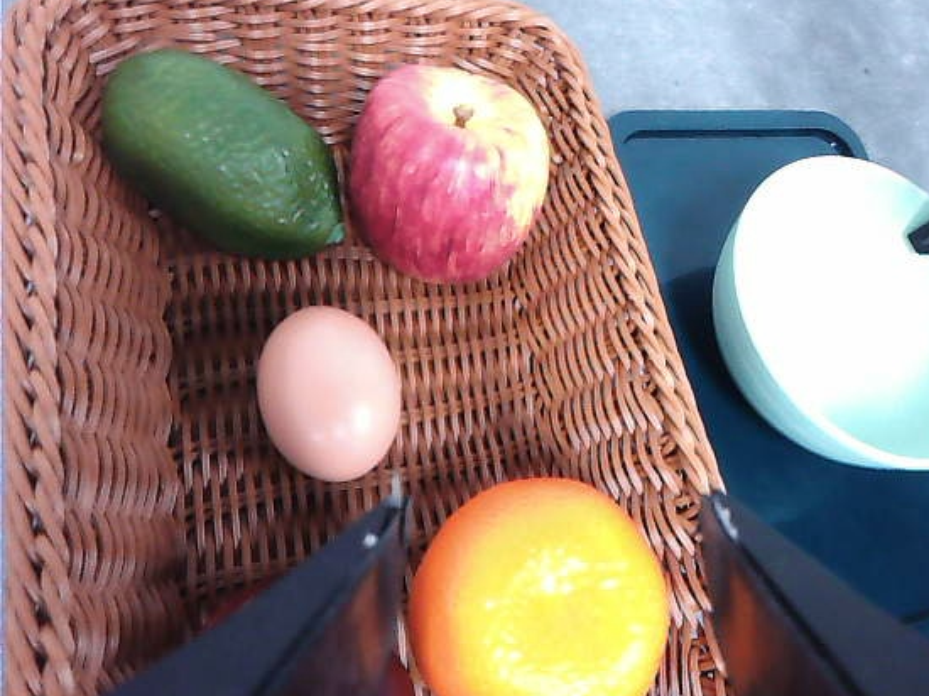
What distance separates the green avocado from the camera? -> 24.5 cm
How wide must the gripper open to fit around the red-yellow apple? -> 6.8 cm
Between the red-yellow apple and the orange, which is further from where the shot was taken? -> The red-yellow apple
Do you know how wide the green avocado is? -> 5.3 cm
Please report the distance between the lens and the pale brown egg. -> 23.9 cm
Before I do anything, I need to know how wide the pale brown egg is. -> 4.4 cm
